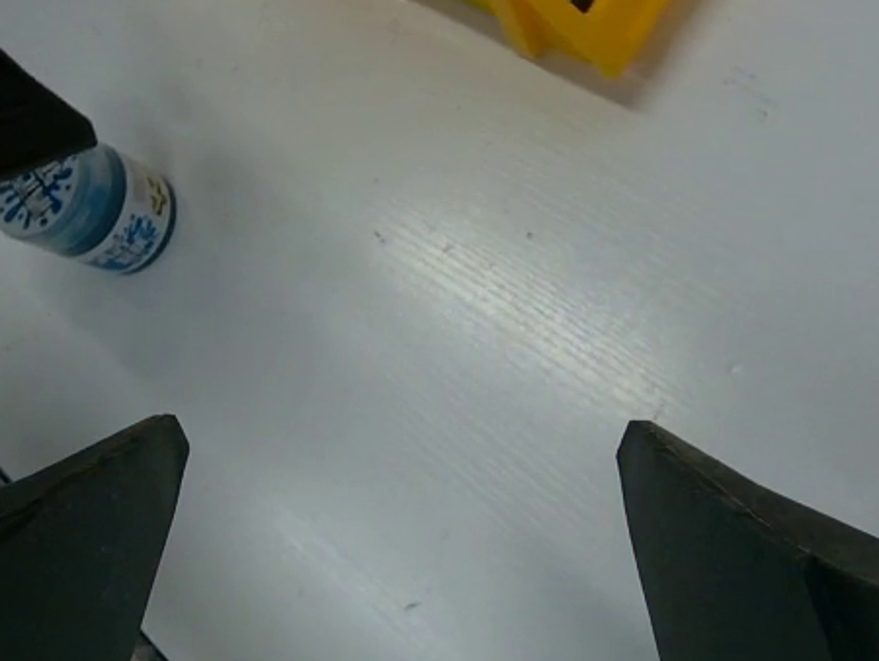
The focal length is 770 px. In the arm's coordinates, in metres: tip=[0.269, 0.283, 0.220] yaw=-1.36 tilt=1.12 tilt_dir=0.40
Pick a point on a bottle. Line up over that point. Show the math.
Bottle: pixel (88, 208)
Going straight down, the gripper lands at: (587, 476)
Offset right in the image ≈ -0.228 m
Offset up in the image ≈ 0.132 m
Image right, in the arm's axes = (cos(yaw), sin(yaw)) = (cos(-1.36), sin(-1.36)) = (0.209, -0.978)
Image up, in the arm's axes = (-sin(yaw), cos(yaw)) = (0.978, 0.209)
Move = offset right × image right + offset up × image up = -0.228 × (0.209, -0.978) + 0.132 × (0.978, 0.209) = (0.081, 0.251) m
Target = tip + move = (0.269, 0.283) + (0.081, 0.251) = (0.350, 0.534) m
Distance to move = √(0.081² + 0.251²) = 0.264 m
Lined up before moving (within 0.02 m)? 0.264 ≥ 0.02, so no
